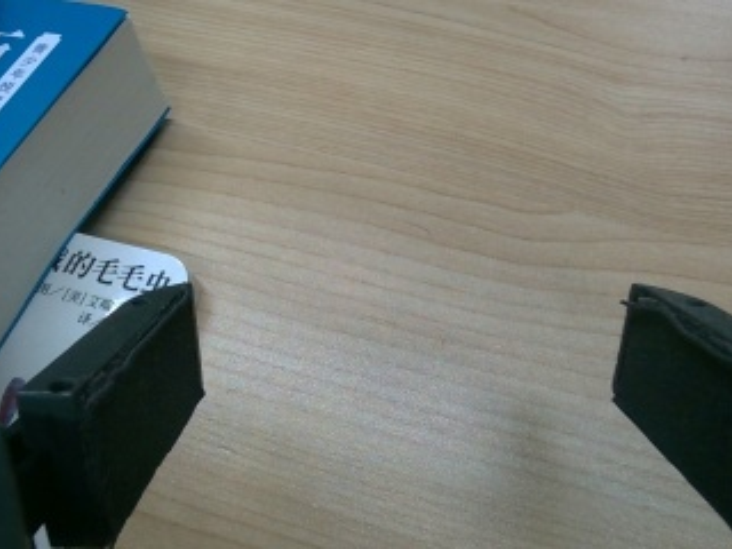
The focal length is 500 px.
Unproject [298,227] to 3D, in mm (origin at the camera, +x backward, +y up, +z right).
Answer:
(-157, 15, -21)

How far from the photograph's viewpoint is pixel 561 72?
0.594 ft

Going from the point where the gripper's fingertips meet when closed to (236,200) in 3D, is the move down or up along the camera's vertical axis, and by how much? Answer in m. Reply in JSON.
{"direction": "up", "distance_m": 0.031}

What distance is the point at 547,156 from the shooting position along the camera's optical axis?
0.16 metres

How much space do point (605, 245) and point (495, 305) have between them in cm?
3.9

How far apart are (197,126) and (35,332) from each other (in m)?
0.09

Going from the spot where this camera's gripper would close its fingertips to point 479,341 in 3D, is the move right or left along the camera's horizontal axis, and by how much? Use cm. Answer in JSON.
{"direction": "right", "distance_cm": 2.3}

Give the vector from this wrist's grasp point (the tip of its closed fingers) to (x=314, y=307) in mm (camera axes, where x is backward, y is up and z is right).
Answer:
(-32, -3, -23)

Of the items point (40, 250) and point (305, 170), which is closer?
point (40, 250)

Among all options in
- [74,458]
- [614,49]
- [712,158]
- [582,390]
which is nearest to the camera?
[74,458]

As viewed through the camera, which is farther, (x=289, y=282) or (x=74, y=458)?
(x=289, y=282)

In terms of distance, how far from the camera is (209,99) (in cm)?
18.5

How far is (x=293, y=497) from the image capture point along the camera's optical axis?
12.2 cm

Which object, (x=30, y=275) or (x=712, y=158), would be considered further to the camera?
(x=712, y=158)

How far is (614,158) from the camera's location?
0.16 metres

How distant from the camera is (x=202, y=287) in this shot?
150 millimetres

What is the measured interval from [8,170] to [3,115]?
0.64 inches

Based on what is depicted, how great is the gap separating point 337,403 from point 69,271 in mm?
85

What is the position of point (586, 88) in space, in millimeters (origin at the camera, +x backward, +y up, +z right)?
(-177, 67, 79)

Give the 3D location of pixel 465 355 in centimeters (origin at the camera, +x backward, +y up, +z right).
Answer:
(-13.6, -2.2, 2.7)

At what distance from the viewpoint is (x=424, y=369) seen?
0.442ft

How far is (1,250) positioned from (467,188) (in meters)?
0.13

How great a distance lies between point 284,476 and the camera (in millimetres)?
124

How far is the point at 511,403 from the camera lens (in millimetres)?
129

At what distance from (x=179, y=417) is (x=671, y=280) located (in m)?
0.13

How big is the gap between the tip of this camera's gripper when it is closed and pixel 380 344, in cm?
2.9

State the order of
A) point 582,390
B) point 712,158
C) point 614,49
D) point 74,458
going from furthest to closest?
point 614,49
point 712,158
point 582,390
point 74,458
